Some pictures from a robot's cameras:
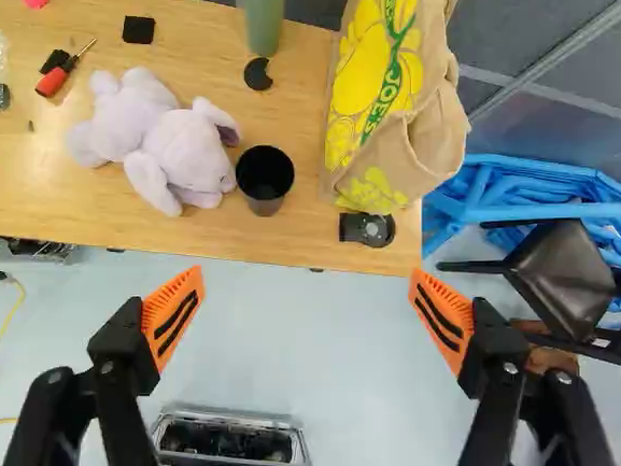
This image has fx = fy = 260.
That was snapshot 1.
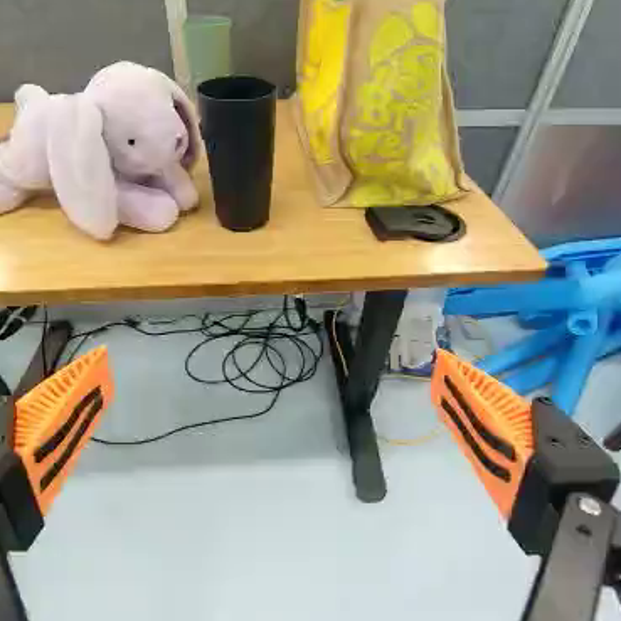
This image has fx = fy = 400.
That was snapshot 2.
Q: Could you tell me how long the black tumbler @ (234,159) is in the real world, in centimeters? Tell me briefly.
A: Approximately 18.1 centimetres.
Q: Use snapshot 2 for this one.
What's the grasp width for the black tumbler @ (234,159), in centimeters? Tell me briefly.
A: Somewhere near 7.4 centimetres.
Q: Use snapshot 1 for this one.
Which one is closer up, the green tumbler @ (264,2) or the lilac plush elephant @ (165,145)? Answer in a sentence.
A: I'd say the lilac plush elephant.
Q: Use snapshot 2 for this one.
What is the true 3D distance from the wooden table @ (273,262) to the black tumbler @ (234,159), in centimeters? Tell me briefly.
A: Best guess: 12.3 centimetres.
